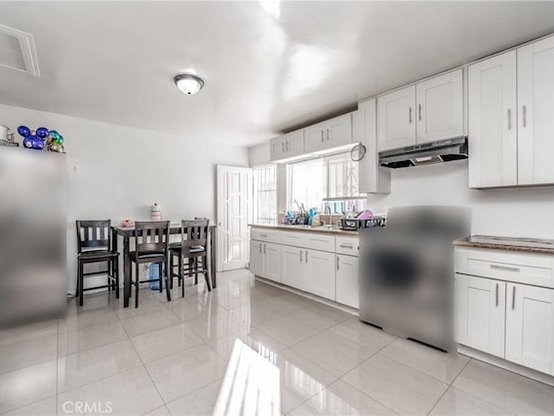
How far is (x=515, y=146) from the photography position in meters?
2.22

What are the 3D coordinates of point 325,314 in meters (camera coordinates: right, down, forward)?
(0.53, 1.18, 3.05)

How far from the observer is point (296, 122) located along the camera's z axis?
402 centimetres

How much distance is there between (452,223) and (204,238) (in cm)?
293

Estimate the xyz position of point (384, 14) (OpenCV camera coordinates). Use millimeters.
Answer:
(699, -1260, 1814)

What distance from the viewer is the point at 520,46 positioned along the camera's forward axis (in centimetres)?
218

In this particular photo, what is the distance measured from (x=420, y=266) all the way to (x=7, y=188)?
3847 millimetres

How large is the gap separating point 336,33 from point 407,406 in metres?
2.48

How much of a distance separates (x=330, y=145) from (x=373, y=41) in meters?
1.56

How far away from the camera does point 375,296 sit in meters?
2.75

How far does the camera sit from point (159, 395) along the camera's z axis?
67.4 inches

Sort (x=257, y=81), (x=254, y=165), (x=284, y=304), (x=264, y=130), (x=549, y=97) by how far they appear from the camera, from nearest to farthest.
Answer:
1. (x=549, y=97)
2. (x=257, y=81)
3. (x=284, y=304)
4. (x=264, y=130)
5. (x=254, y=165)

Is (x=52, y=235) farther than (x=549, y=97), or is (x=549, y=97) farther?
(x=52, y=235)

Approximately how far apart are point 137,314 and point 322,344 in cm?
201

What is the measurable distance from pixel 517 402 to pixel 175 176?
462 cm

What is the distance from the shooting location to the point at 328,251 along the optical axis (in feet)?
10.6

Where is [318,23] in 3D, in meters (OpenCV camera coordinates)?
(0.28, -1.26, 1.89)

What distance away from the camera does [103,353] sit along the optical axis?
7.16ft

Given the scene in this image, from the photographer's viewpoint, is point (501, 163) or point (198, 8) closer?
point (198, 8)

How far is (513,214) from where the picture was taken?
242cm

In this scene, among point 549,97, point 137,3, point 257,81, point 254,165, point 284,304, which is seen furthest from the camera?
point 254,165

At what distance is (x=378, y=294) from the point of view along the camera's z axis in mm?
2720
